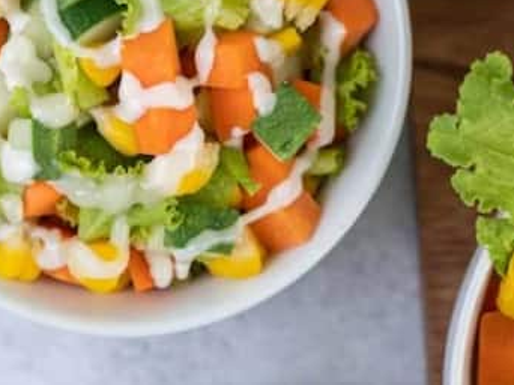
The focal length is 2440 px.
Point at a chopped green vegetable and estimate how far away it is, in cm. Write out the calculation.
Position in the image: (355, 87)
Endpoints: (347, 130), (362, 50)
Apparent span = √((362 - 347)² + (130 - 50)²) = 81 px
Physical span ≈ 2.3 cm
Distance from the camera = focal length × physical span / apparent span = 2440 × 2.3 / 81 = 69.3 cm
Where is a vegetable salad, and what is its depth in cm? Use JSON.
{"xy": [128, 60], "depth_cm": 64.5}
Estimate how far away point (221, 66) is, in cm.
65.2
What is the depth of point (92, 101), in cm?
65.5
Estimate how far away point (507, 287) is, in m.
0.63
